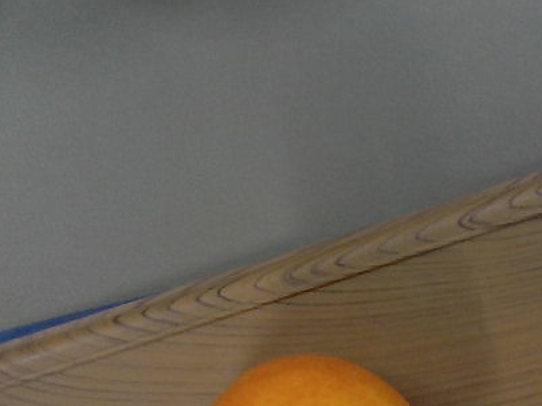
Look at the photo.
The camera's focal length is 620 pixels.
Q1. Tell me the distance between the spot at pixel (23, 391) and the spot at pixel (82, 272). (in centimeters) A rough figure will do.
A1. 4 cm

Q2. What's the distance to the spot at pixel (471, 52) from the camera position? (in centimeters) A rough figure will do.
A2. 22 cm

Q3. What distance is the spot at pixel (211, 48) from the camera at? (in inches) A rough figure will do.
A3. 9 in

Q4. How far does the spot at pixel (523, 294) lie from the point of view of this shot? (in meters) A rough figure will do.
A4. 0.19 m

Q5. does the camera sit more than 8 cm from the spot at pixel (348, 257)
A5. yes

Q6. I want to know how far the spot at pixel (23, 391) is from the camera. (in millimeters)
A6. 202 mm

